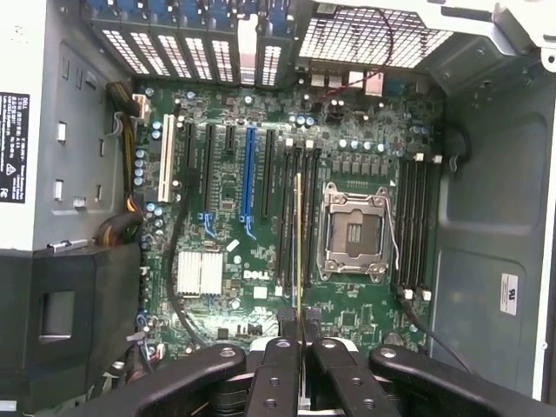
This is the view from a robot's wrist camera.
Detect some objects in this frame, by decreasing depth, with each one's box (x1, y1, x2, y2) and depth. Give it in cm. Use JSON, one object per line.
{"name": "silver CPU socket", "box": [317, 182, 390, 281], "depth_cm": 36.2}
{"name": "green motherboard", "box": [136, 81, 443, 357], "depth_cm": 35.3}
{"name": "black cable", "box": [401, 301, 480, 376], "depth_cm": 32.6}
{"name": "black cable", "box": [316, 7, 394, 103], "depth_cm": 30.6}
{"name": "black cable", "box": [107, 364, 127, 378], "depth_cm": 30.3}
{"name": "black cable", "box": [94, 211, 143, 246], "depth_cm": 28.4}
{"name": "black cable", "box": [137, 344, 154, 374], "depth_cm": 26.3}

